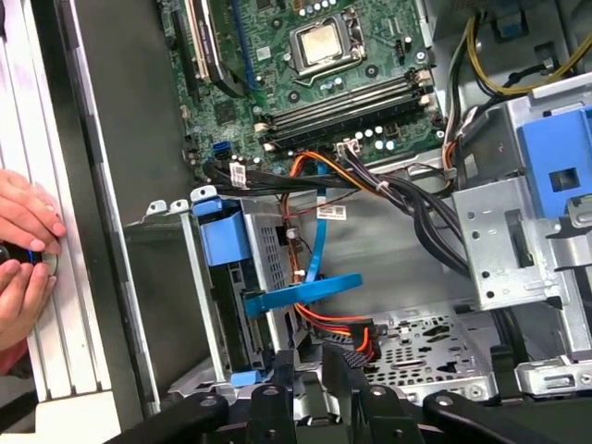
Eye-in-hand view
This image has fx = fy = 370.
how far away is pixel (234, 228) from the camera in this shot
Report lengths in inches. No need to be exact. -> 9 in.
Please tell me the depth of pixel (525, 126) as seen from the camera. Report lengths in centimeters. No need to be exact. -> 17 cm, roughly.
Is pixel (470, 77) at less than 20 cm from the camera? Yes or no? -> no
